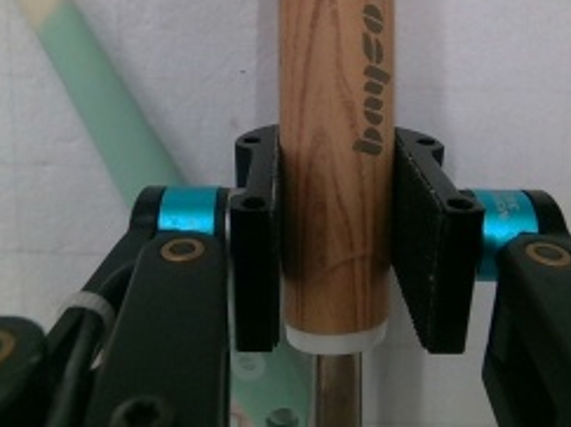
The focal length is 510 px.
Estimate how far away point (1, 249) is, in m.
0.114
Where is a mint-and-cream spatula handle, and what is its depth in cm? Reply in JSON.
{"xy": [62, 55], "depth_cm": 10.3}
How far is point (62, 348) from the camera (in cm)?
5.9
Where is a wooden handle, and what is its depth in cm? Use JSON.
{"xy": [339, 87], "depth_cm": 8.0}
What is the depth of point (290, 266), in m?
0.084
